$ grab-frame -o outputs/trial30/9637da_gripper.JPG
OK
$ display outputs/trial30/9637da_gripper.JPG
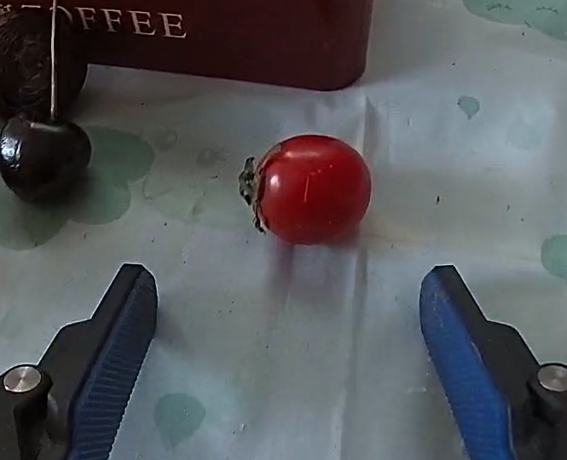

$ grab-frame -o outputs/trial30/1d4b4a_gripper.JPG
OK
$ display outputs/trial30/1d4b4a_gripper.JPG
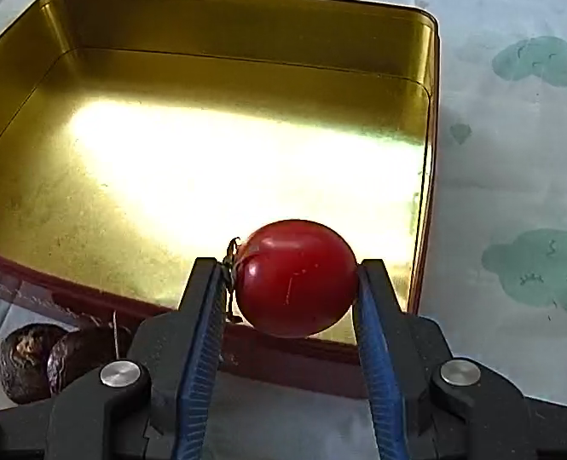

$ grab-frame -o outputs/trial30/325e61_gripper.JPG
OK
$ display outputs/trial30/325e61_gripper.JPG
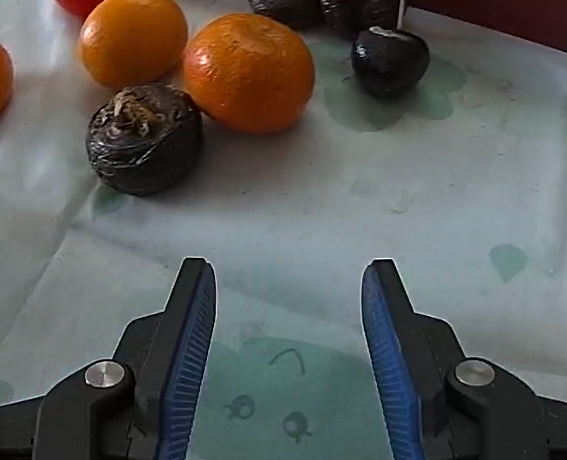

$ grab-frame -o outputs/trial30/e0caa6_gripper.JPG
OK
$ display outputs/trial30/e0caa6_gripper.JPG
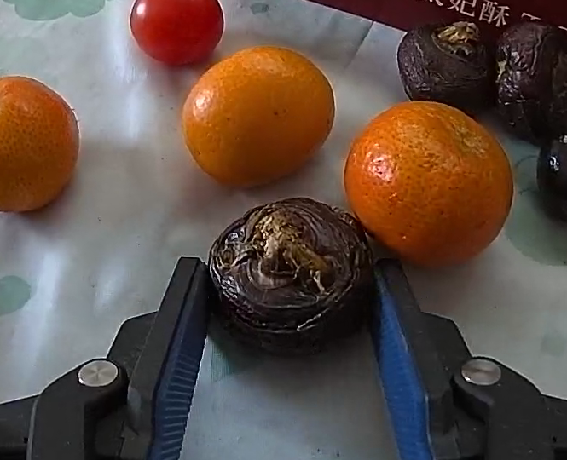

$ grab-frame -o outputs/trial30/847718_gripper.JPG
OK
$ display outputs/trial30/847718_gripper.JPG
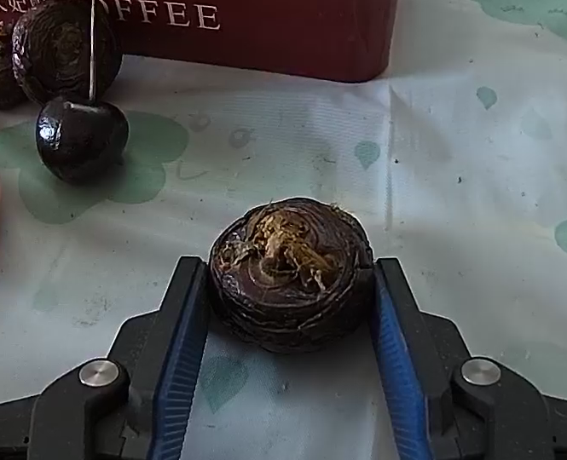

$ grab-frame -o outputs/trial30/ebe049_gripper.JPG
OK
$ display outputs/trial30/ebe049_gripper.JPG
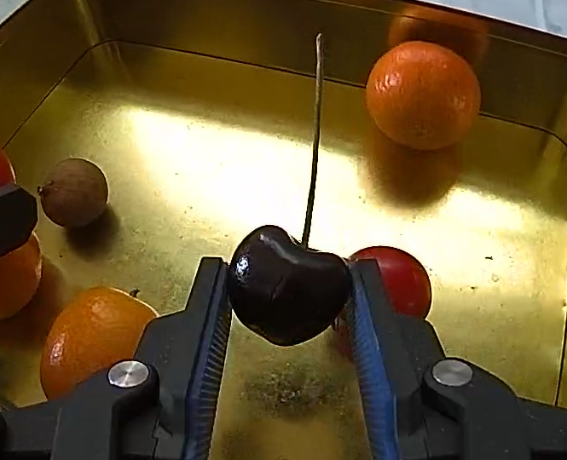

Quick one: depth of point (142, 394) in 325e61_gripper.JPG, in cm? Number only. 7.8
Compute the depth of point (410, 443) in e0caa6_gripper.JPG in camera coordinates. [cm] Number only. 7.9
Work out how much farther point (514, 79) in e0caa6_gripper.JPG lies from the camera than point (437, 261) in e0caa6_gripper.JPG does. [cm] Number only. 2.1
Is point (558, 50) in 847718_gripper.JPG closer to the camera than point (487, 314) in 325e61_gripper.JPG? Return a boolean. false
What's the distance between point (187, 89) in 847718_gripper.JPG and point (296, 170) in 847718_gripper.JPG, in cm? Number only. 4.9
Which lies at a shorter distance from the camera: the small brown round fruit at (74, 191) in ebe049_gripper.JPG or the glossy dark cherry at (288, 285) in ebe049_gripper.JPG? glossy dark cherry
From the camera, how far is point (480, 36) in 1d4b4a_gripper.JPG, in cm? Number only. 29.8
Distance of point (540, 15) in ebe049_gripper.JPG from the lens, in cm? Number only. 24.6
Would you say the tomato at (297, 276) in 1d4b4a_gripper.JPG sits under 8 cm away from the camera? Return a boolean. false
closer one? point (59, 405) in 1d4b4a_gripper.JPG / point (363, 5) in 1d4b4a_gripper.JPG point (59, 405) in 1d4b4a_gripper.JPG
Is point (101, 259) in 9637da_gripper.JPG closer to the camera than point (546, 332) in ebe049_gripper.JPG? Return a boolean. true
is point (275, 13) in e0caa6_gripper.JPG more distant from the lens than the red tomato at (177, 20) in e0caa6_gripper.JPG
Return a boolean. true
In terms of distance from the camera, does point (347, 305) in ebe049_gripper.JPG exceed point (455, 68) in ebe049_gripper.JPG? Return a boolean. false
